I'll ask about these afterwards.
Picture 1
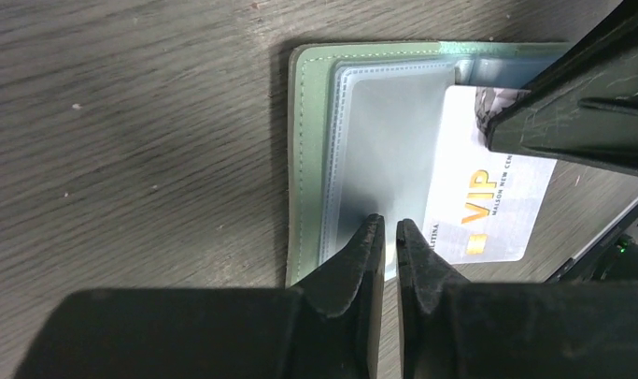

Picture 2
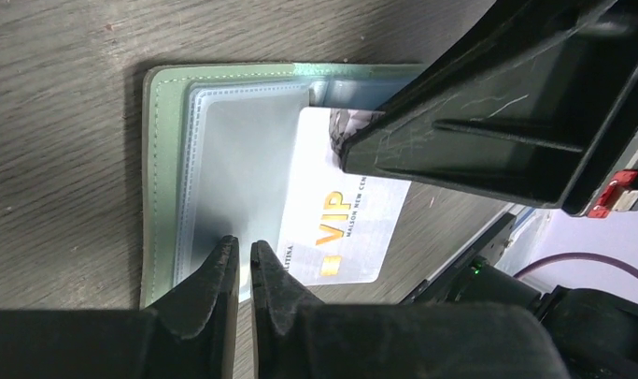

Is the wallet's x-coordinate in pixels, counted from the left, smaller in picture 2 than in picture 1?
Yes.
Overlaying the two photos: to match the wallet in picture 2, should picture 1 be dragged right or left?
Left.
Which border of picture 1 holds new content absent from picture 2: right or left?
Left.
